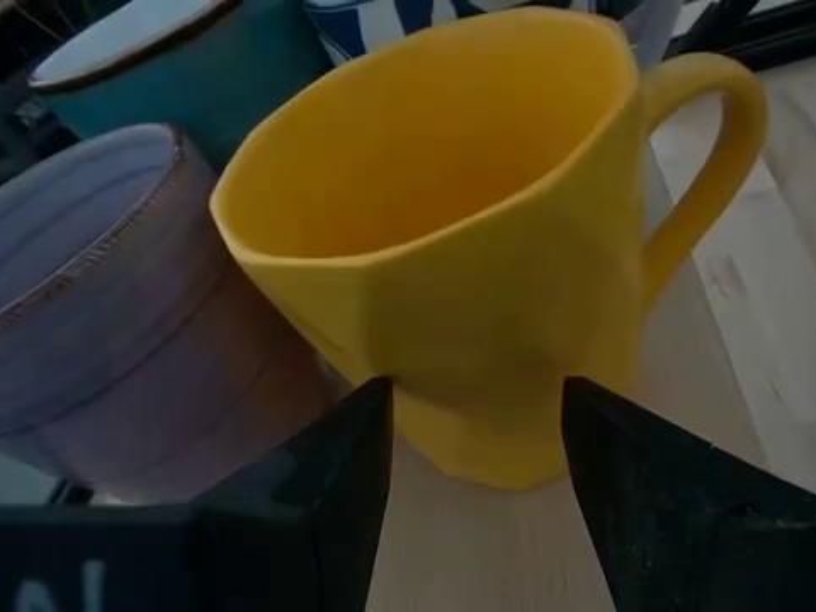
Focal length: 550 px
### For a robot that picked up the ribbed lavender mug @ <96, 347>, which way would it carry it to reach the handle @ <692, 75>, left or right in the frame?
right

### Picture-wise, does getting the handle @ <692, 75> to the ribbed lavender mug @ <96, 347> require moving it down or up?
down

